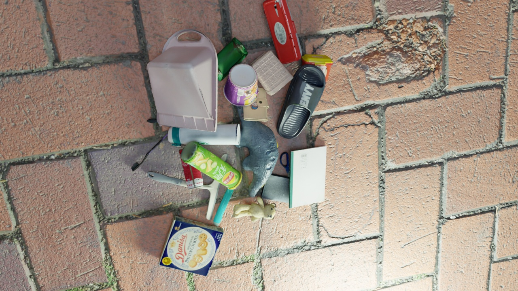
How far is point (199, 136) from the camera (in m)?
1.129
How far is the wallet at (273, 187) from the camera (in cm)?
130.6
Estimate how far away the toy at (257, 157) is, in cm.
122.8
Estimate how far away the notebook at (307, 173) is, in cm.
129.7
